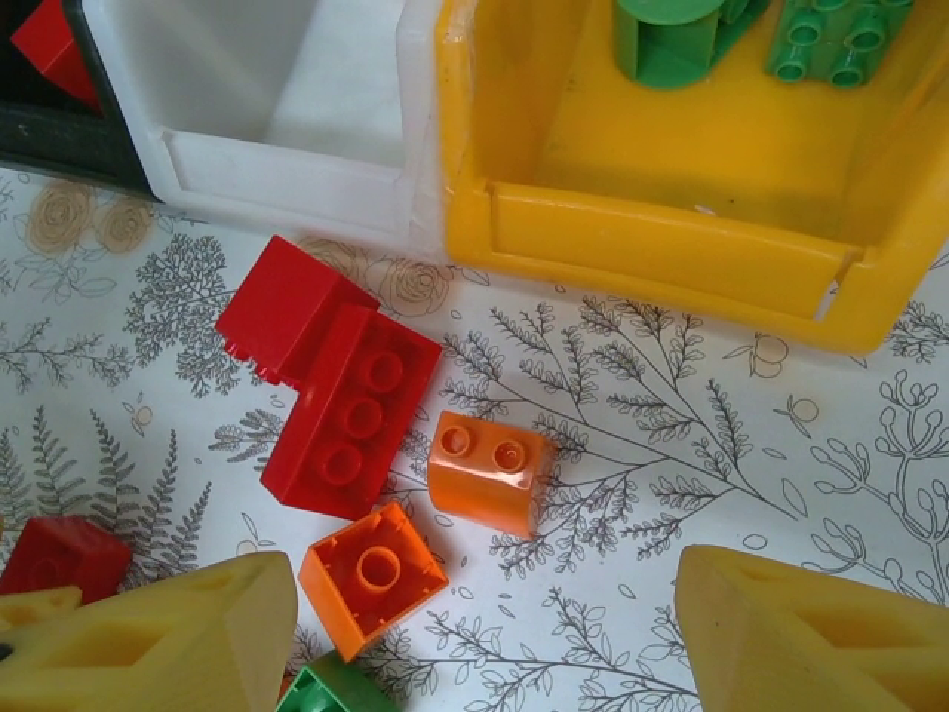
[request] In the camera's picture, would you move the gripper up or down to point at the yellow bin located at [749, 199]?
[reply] To point straight at the yellow bin located at [749, 199], the robot's hand shifts in its camera picture up.
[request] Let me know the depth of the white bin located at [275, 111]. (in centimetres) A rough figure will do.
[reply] From where the picture was taken, the white bin located at [275, 111] is about 24 cm away.
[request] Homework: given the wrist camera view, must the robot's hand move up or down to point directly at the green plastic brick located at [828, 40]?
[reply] Aiming the end effector at the green plastic brick located at [828, 40] requires, in the camera image, a move up.
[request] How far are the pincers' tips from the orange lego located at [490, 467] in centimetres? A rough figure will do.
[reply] Straight-line range from the fingertips to the orange lego located at [490, 467]: 7 cm.
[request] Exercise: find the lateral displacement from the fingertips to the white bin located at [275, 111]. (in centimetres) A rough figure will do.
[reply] The side-to-side move that centers the gripper on the white bin located at [275, 111] is 9 cm to the left.
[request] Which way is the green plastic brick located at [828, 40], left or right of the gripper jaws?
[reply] To grasp the green plastic brick located at [828, 40], the jaws have to slide right.
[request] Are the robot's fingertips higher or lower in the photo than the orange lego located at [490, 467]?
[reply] In the photo, the robot's fingertips appear lower than the orange lego located at [490, 467].
